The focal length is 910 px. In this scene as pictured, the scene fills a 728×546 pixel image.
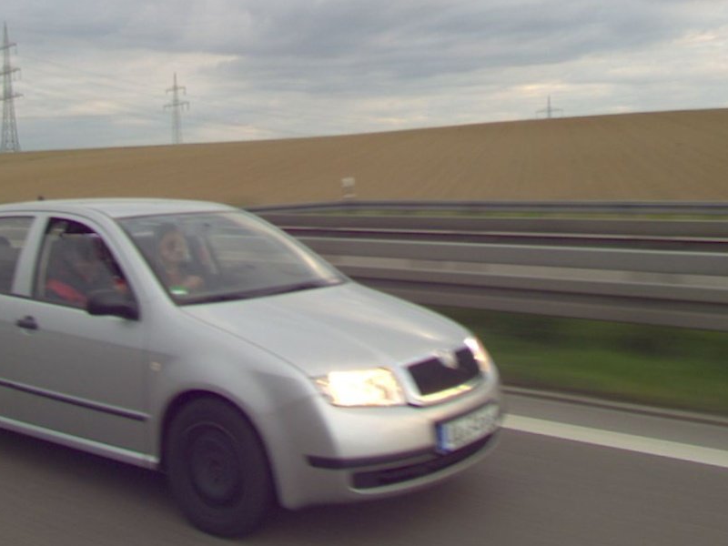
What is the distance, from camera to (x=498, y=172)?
7289cm

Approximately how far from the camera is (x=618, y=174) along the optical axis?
65809mm

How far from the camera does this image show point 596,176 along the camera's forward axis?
64552 millimetres

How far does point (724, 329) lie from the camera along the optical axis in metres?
7.17

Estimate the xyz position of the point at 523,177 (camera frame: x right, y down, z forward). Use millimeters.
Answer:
(11361, -6928, 67251)

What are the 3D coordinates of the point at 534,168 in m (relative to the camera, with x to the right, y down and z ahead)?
(13.23, -8.21, 73.44)

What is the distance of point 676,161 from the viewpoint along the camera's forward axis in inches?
2844

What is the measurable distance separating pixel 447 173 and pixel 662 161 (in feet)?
53.9

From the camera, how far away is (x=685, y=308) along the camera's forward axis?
22.8ft

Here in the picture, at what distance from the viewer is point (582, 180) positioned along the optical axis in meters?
63.1

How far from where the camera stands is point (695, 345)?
739 centimetres

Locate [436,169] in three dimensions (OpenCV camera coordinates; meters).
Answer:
(6.02, -8.74, 78.32)

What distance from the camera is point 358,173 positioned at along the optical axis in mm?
79955
